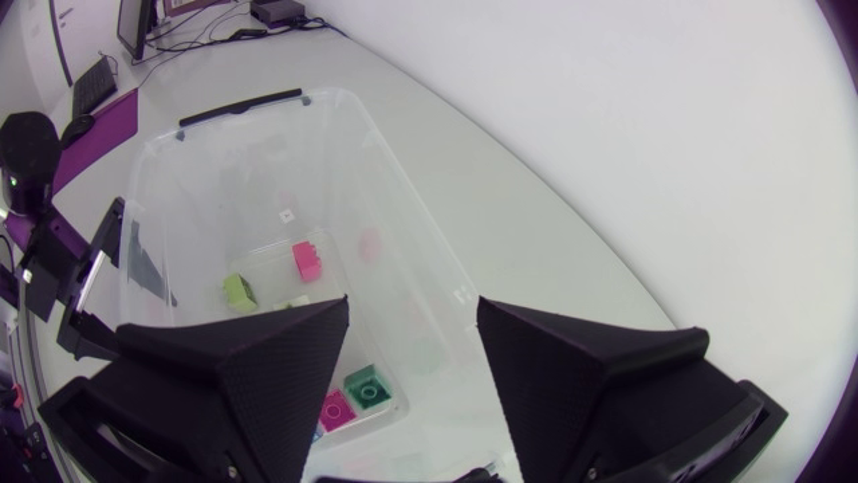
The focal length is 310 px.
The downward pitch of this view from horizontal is 56 degrees.
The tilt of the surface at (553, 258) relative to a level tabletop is 0 degrees.
